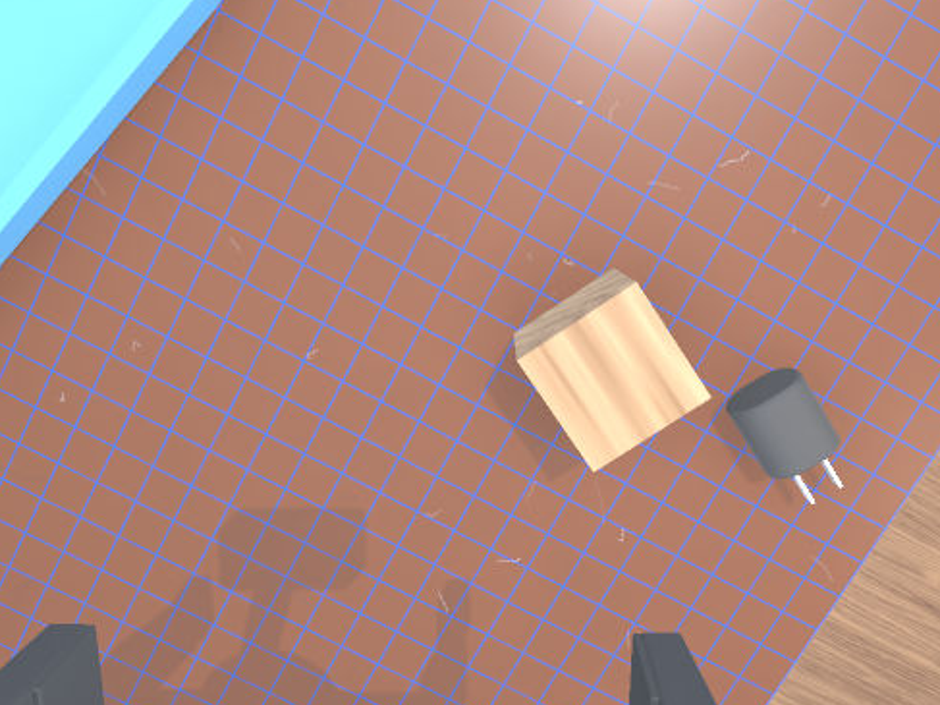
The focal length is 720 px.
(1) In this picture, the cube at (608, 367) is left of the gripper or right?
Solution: From the hand's current position, the cube at (608, 367) is to the right.
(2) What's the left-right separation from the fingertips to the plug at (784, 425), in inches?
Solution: Compared with the fingertips, the plug at (784, 425) sits off to the side by 5.2 in to the right.
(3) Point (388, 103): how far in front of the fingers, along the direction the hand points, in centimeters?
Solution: Point (388, 103) lies ahead of the gripper tips, along the gripper axis, by 18.0 cm.
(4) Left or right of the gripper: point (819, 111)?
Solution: In this image, point (819, 111) sits on the gripper's right.
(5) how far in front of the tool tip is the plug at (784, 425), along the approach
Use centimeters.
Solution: Only counting the approach direction, the plug at (784, 425) is forward of the fingertip plane by 15.1 cm.
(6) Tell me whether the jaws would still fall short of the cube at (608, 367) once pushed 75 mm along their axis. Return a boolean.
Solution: True
